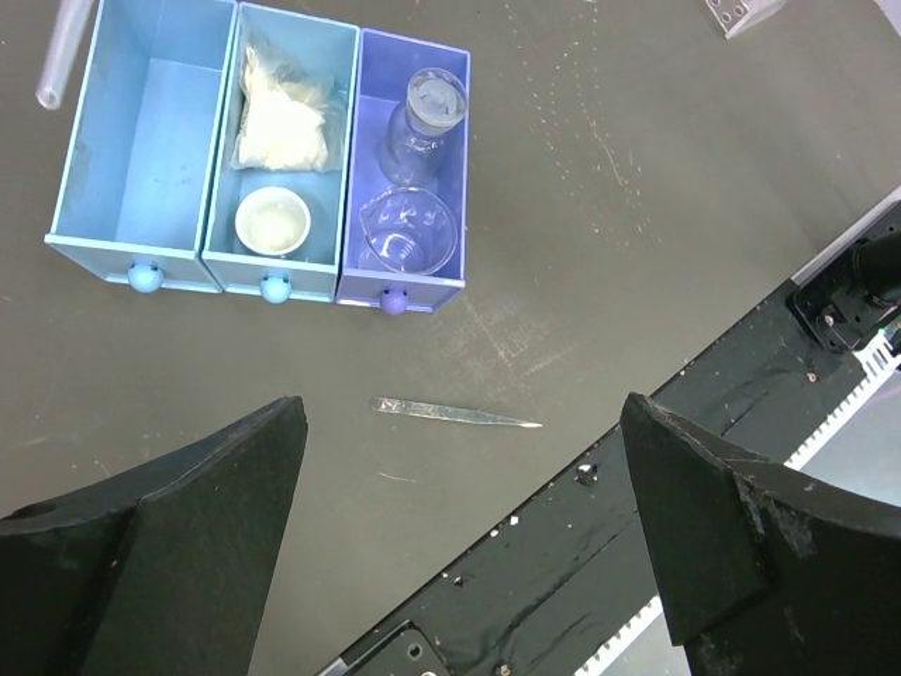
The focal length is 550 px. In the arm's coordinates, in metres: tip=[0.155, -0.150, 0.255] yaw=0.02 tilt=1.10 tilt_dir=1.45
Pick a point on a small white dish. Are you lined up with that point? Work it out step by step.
Small white dish: pixel (273, 217)
Going straight down, the gripper lands at: (376, 438)
Gap right in the image ≈ -0.073 m
Gap up in the image ≈ 0.137 m
Image right, in the arm's axes = (cos(yaw), sin(yaw)) = (cos(0.02), sin(0.02)) = (1.000, 0.020)
Image up, in the arm's axes = (-sin(yaw), cos(yaw)) = (-0.020, 1.000)
Move = gap right × image right + gap up × image up = -0.073 × (1.000, 0.020) + 0.137 × (-0.020, 1.000) = (-0.076, 0.136) m
Goal = tip + move = (0.155, -0.150) + (-0.076, 0.136) = (0.079, -0.014) m
Distance to move = √((-0.076)² + 0.136²) = 0.156 m
Lined up (within 0.02 m)? 0.156 ≥ 0.02, so no
